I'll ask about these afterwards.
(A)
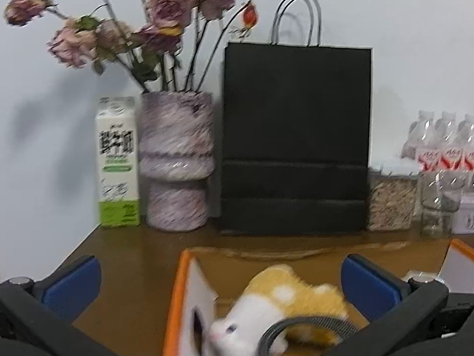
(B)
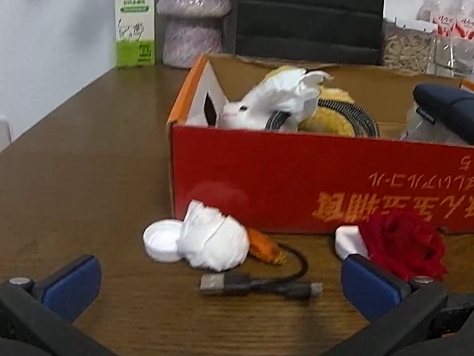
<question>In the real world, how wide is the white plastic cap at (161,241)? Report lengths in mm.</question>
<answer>21</answer>
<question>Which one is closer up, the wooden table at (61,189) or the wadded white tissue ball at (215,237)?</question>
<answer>wadded white tissue ball</answer>
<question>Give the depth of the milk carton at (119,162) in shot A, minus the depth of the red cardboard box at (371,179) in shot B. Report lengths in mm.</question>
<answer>437</answer>
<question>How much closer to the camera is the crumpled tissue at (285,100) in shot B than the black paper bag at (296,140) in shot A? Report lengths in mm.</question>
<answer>341</answer>
